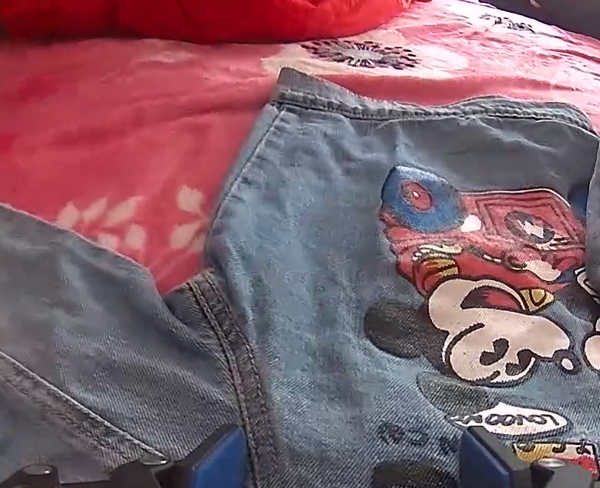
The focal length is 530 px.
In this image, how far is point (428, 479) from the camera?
141 mm

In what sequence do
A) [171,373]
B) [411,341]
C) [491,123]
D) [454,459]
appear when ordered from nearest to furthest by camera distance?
1. [454,459]
2. [171,373]
3. [411,341]
4. [491,123]

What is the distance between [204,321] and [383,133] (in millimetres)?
181

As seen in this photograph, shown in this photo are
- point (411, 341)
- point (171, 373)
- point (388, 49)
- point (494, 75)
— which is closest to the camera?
point (171, 373)

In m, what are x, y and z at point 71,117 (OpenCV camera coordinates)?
(-0.150, -0.085, 0.320)

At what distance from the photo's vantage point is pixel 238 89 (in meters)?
0.358

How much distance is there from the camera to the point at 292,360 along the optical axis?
0.176 m

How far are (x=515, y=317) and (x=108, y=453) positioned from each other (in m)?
0.168

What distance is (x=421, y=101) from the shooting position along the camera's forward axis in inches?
15.40

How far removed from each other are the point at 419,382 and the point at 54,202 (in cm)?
19.6

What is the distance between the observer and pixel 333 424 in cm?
15.7

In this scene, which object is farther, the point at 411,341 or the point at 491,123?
the point at 491,123

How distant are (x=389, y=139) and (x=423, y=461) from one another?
0.209 metres

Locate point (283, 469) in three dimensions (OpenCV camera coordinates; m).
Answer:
(-0.006, 0.064, 0.143)

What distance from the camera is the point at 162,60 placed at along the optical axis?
42.1 centimetres

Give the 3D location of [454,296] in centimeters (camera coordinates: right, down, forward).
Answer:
(6.5, 2.1, 21.6)

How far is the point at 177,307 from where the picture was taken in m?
0.191

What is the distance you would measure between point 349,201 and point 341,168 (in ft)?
0.101

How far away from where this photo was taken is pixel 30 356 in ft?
0.565

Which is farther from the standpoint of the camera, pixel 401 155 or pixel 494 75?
pixel 494 75

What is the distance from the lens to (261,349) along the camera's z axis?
177 millimetres

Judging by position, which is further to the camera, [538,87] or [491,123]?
[538,87]

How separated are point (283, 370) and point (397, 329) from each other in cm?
5.3
